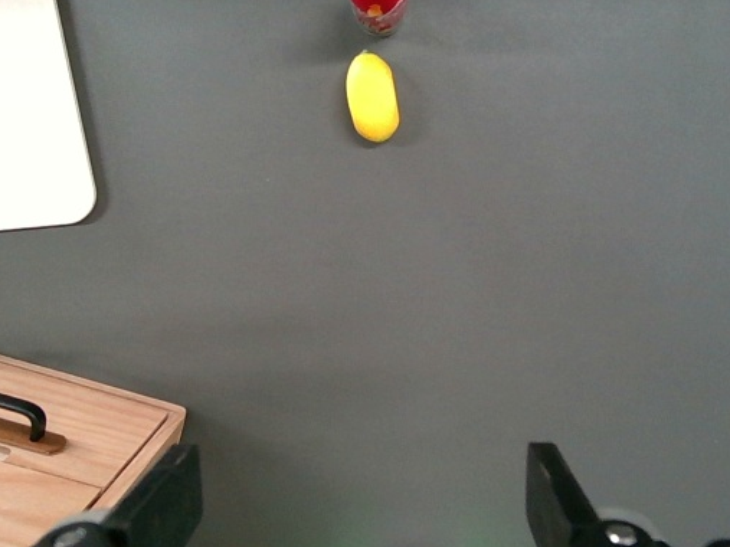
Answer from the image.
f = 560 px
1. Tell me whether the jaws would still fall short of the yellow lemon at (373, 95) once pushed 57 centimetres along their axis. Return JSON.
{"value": false}
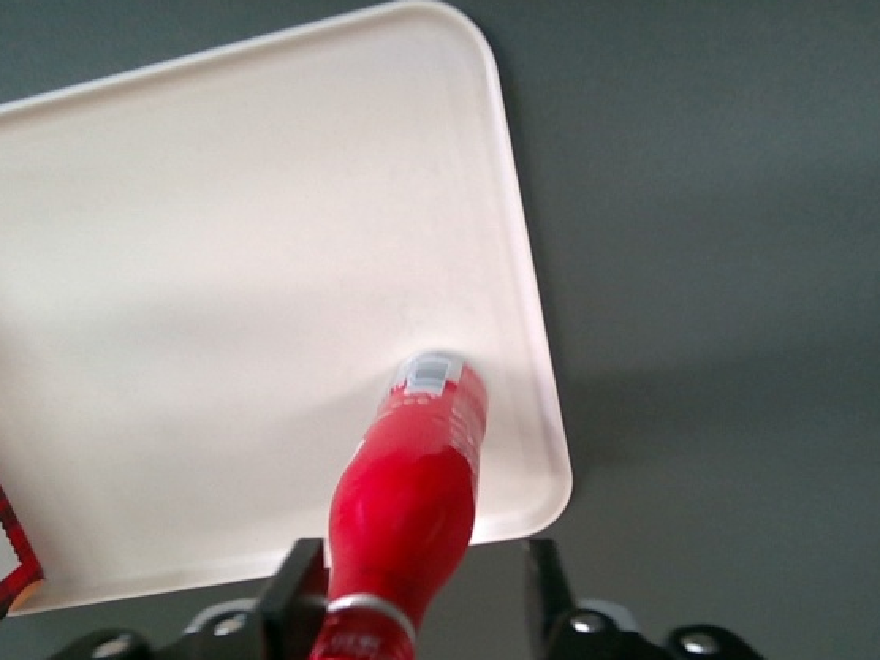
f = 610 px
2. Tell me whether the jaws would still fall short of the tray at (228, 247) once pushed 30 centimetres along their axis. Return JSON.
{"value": false}
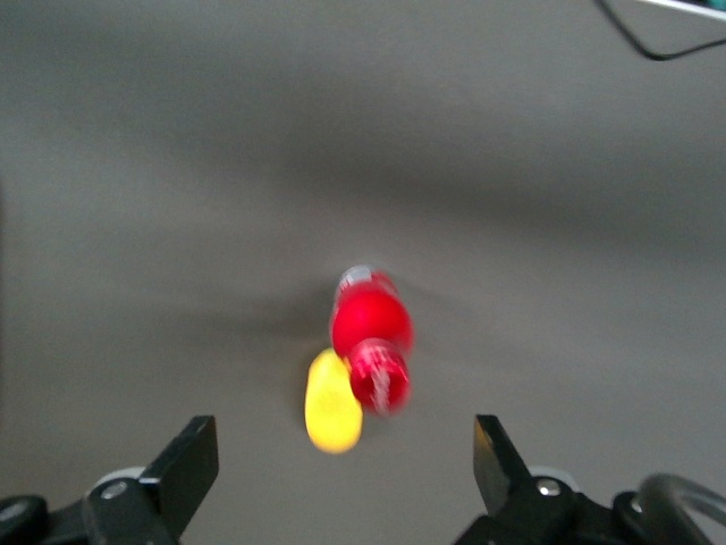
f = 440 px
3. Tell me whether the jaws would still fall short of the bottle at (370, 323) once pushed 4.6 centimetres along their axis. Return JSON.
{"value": true}
